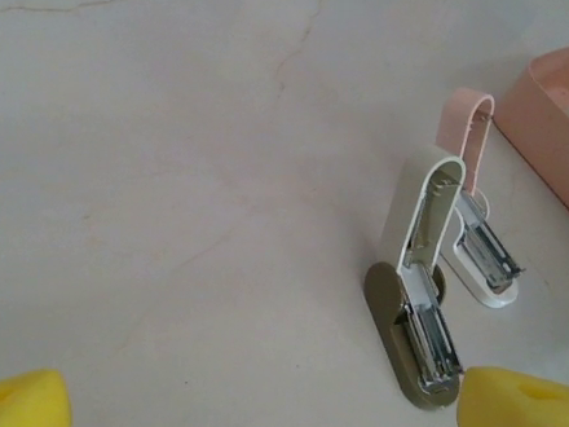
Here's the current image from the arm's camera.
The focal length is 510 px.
Query: Which sits closer to the camera, point <54, 196> or point <391, 141>, in this frame?
Result: point <54, 196>
Query: If I'm looking through this camera, how far away is point <159, 21>, in cm? Leave out the unit.
Result: 29.1
Query: Could you estimate how far point <477, 109> is from the camera, in cm? Leave out the unit.
Result: 25.4
Query: How far does the camera sit from point <242, 375>, in cm? Leave out the unit.
Result: 20.2
Query: Check which of point <207, 259> and point <440, 260> is farther from the camera.
Result: point <440, 260>
Query: Not the pixel distance, the real one: how far is point <391, 141> from point <159, 21>, in cm? Leave out the unit.
Result: 15.5
